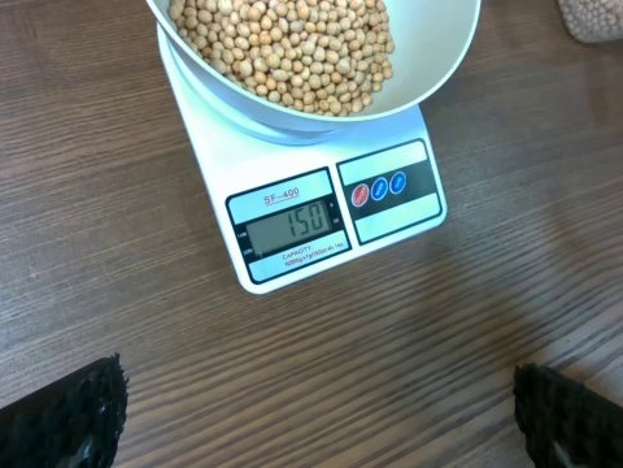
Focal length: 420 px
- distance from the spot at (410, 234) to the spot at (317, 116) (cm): 13.4
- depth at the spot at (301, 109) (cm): 22.7
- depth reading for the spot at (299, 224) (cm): 26.1
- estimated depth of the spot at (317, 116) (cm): 17.7
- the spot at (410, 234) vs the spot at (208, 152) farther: spot at (410, 234)
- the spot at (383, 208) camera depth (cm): 27.7
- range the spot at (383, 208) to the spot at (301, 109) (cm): 8.8
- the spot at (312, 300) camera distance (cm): 27.6
